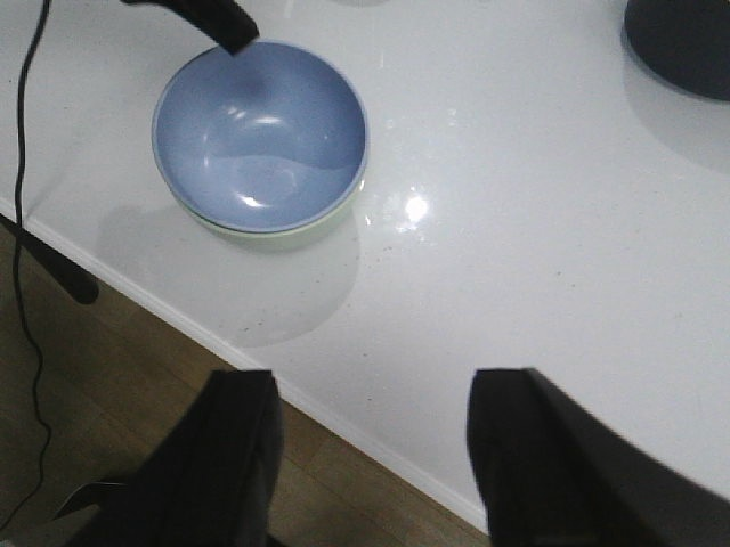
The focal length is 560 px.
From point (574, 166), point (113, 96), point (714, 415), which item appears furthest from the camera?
point (113, 96)

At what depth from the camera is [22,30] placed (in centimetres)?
50.9

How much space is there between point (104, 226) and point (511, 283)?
296 millimetres

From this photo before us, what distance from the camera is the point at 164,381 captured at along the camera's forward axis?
3.647 feet

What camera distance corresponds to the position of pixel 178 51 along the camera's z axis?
19.51 inches

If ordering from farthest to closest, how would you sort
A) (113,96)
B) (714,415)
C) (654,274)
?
(113,96) → (654,274) → (714,415)

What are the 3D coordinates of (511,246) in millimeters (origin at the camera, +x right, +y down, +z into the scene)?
(108, -10, 403)

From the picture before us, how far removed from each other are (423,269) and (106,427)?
910mm

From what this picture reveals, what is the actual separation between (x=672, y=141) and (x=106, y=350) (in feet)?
3.498

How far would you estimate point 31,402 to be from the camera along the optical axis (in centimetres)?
109.4

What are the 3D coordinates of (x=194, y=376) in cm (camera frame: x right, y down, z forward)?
(-33.0, 23.0, 111.6)

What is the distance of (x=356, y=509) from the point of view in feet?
3.229

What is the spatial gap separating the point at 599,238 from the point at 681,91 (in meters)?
0.171

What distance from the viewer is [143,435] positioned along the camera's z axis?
1063mm

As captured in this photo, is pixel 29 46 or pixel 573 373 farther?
pixel 29 46

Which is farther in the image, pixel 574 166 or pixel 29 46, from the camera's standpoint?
pixel 29 46

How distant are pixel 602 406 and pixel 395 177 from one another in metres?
0.214

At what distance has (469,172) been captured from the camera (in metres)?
0.434

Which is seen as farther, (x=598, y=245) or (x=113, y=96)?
(x=113, y=96)

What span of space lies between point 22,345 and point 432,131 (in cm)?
105.5

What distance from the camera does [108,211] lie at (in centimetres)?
41.9

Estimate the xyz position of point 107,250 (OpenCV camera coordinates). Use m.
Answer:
(-0.181, -0.007, 0.404)

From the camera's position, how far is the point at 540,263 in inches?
15.60
